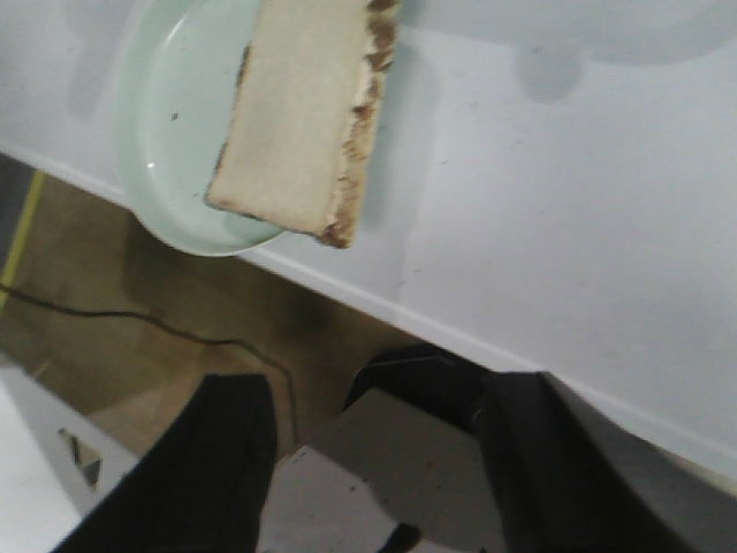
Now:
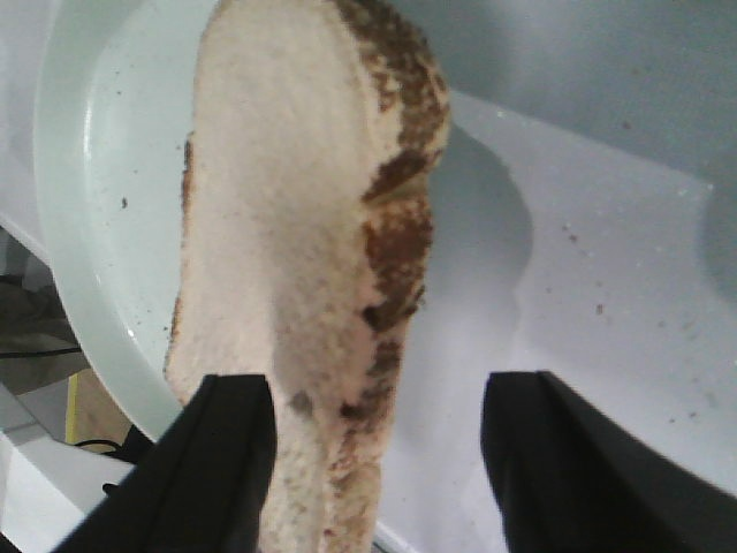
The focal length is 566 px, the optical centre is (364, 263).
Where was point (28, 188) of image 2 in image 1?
[78, 133]
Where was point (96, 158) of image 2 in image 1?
[155, 92]
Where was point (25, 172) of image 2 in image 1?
[79, 121]
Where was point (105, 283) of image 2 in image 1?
[145, 175]
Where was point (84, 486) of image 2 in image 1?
[39, 432]
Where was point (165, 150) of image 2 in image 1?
[214, 76]
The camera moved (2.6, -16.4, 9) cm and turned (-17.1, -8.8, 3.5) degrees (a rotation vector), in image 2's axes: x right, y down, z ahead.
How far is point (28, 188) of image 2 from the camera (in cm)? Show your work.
Same point in image 1: (78, 133)
Lens distortion: small
Without the rotation = (78, 133) rotated by (17.1, 8.8, -3.5) degrees = (142, -31)
Disparity in y = -31 - 188 = -219 px
Pixels from centre = -31 - 263 = -294 px
Depth = (focal length · move down - pixels from centre · move ahead) / disparity = (566 · (-16.4) - (-294) · 9) / (-219) = (-9282.4 - (-2646)) / (-219) = -6636.4 / (-219) = 30.3 cm
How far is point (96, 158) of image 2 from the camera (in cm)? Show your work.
Same point in image 1: (155, 92)
Lens distortion: small
Without the rotation = (155, 92) rotated by (17.1, 8.8, -3.5) degrees = (211, -90)
Disparity in y = -90 - 158 = -248 px
Pixels from centre = -90 - 263 = -353 px
Depth = (focal length · move down - pixels from centre · move ahead) / disparity = (566 · (-16.4) - (-353) · 9) / (-248) = (-9282.4 - (-3177)) / (-248) = -6105.4 / (-248) = 24.6 cm
